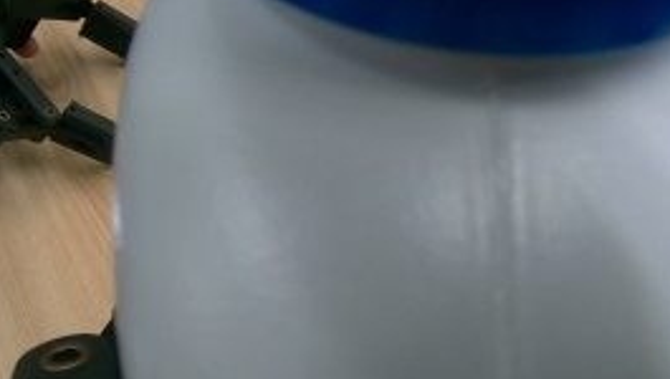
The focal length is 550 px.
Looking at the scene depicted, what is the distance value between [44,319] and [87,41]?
0.20 meters

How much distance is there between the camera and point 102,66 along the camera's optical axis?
35.2 cm

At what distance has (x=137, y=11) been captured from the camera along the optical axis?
0.39m

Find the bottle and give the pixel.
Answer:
(476,296)

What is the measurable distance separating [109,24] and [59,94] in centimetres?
5.3

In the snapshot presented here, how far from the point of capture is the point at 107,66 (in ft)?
1.16

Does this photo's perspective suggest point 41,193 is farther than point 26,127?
Yes

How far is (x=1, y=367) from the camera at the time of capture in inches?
8.98

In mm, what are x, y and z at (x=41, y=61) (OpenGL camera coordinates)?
(-188, 82, -353)

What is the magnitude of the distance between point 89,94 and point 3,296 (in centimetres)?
13.8

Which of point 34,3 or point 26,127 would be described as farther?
point 34,3

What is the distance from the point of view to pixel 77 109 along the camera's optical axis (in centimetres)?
26.8

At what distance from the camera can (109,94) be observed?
336 mm

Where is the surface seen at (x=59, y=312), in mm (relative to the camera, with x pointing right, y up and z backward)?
(-125, -56, -244)

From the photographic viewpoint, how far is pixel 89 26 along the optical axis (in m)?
0.33

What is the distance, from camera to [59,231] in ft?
0.89

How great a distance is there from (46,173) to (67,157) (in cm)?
1.4
